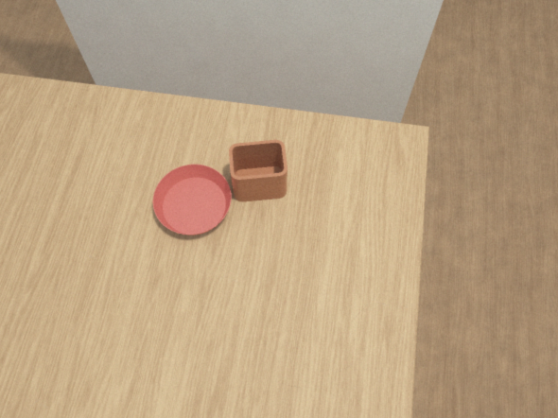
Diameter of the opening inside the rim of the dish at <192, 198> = 14.5 cm
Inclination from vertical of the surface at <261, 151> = 0 deg
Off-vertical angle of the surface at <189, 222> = 90 deg
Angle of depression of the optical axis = 64 deg
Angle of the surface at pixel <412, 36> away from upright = 0 deg
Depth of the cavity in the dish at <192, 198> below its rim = 2.9 cm
